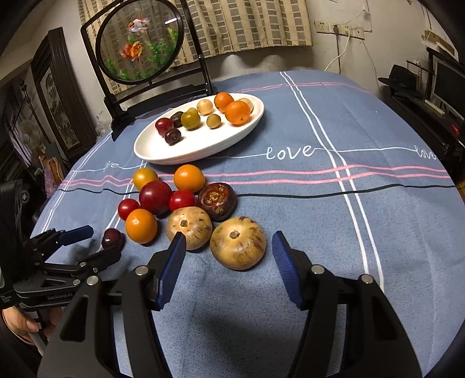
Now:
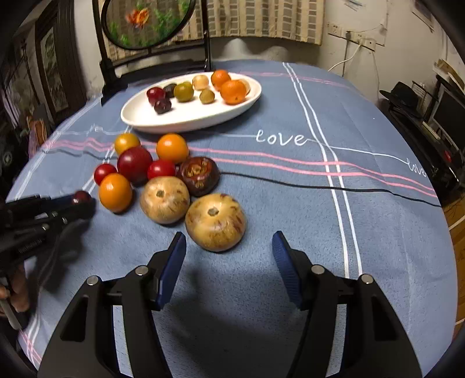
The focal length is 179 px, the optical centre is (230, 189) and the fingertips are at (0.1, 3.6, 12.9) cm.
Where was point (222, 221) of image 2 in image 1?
[243, 242]
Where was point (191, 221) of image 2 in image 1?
[215, 246]
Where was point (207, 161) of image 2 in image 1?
[223, 186]
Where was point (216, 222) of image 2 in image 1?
[238, 244]
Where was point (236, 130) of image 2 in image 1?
[247, 151]
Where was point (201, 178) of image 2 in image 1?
[220, 203]
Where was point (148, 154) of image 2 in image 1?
[167, 186]
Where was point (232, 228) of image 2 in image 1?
[253, 248]
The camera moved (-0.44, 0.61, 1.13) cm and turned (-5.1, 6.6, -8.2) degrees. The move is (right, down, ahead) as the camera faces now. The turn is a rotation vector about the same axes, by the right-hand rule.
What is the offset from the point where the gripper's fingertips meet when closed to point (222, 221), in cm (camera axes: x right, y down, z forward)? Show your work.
In image 1: (243, 242)
Lens distortion: small
With the camera's turn undone = (243, 242) rotated by (5.1, -6.6, 8.2) degrees = (216, 225)
Shift in x = 216 - 222 = -6 px, too small to triangulate
Estimated depth ≈ 12.2 cm
Right of the camera = (x - centre x) × depth / focal length = (222 - 230) × 12.2 / 179 = -0.5 cm
Down from the camera = (y - centre y) × depth / focal length = (221 - 189) × 12.2 / 179 = 2.2 cm
Offset = (right, down, depth) - fingertips = (-0.5, 2.2, 12.2) - (0.1, 3.6, 12.9) = (-0.6, -1.4, -0.7) cm
Between the fingers? maybe
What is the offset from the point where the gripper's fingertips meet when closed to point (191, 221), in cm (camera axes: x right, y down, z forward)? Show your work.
In image 1: (215, 246)
Lens distortion: small
With the camera's turn undone = (215, 246) rotated by (5.1, -6.6, 8.2) degrees = (188, 226)
Shift in y = 226 - 221 = 5 px, too small to triangulate
Estimated depth ≈ 12.6 cm
Right of the camera = (x - centre x) × depth / focal length = (191 - 230) × 12.6 / 179 = -2.7 cm
Down from the camera = (y - centre y) × depth / focal length = (221 - 189) × 12.6 / 179 = 2.3 cm
Offset = (right, down, depth) - fingertips = (-2.7, 2.3, 12.6) - (0.1, 3.6, 12.9) = (-2.8, -1.3, -0.3) cm
Between the fingers? maybe
